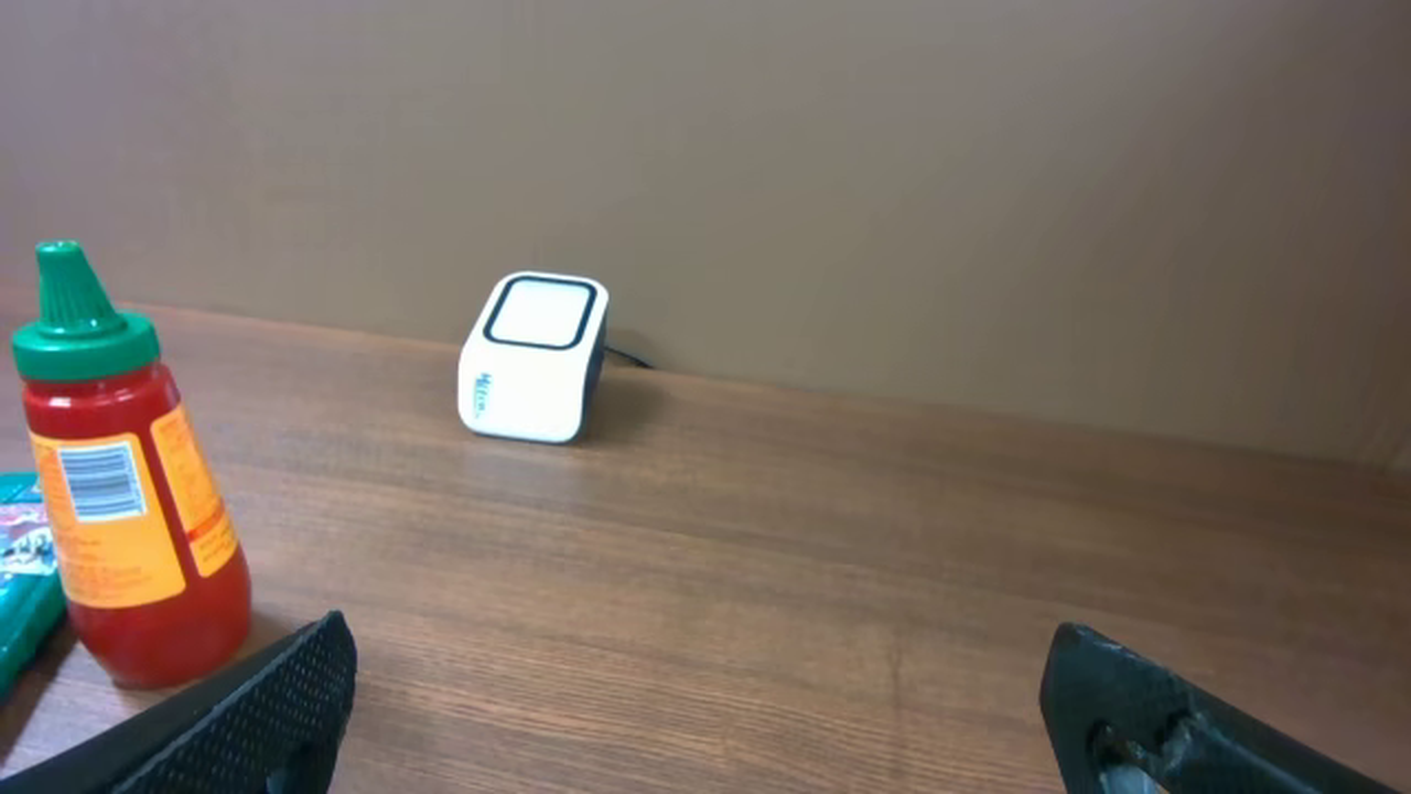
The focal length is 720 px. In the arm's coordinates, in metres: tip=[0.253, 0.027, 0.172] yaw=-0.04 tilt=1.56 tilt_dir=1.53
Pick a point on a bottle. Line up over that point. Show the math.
Bottle: at (155, 574)
Going straight down, the gripper lands: below the image
Gap right in the image ~ -0.200 m
Gap up in the image ~ 0.143 m
Image right, in the arm's axes = (cos(yaw), sin(yaw)) = (cos(-0.04), sin(-0.04)) = (0.999, -0.040)
Image up, in the arm's axes = (-sin(yaw), cos(yaw)) = (0.040, 0.999)
Move = gap right * image right + gap up * image up = -0.200 * (0.999, -0.040) + 0.143 * (0.040, 0.999) = (-0.194, 0.151) m
Target = tip + move = (0.253, 0.027) + (-0.194, 0.151) = (0.059, 0.178) m
Length of the move = sqrt((-0.194)**2 + 0.151**2) = 0.246 m
Lined up already (within 0.02 m)? 0.246 >= 0.02, so no
